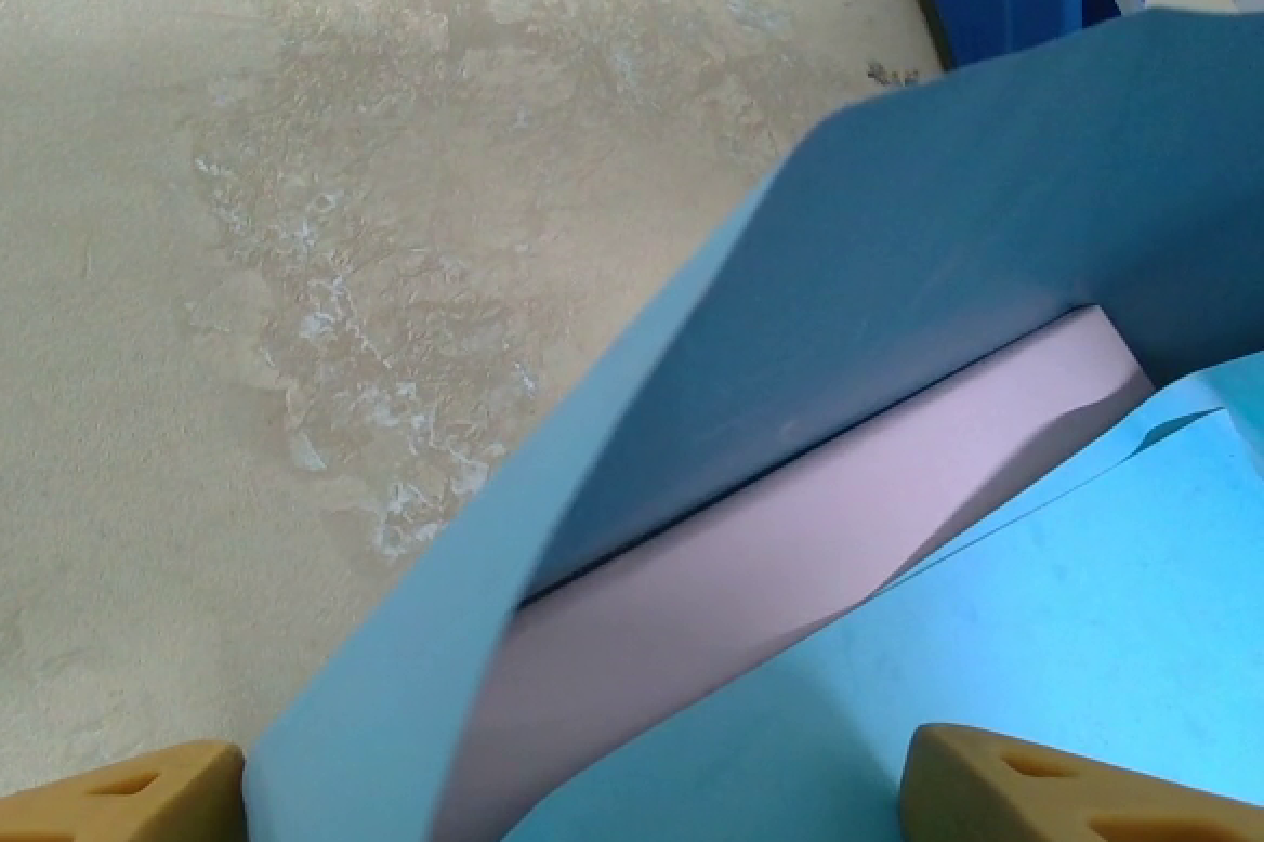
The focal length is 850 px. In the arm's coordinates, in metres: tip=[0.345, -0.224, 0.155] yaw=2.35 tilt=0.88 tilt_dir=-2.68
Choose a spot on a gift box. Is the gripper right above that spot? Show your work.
Gift box: pixel (788, 566)
Where the gripper would land: (570, 770)
Error right in the picture ≈ 0.027 m
Error up in the picture ≈ 0.024 m
Picture right, in the arm's axes = (cos(yaw), sin(yaw)) = (cos(2.35), sin(2.35)) = (-0.703, 0.711)
Picture up, in the arm's axes = (-sin(yaw), cos(yaw)) = (-0.711, -0.703)
Move = error right × picture right + error up × picture up = 0.027 × (-0.703, 0.711) + 0.024 × (-0.711, -0.703) = (-0.036, 0.002) m
Target = tip + move = (0.345, -0.224) + (-0.036, 0.002) = (0.309, -0.222) m
Distance to move = √((-0.036)² + 0.002²) = 0.036 m
Lined up (within 0.02 m)? 0.036 ≥ 0.02, so no
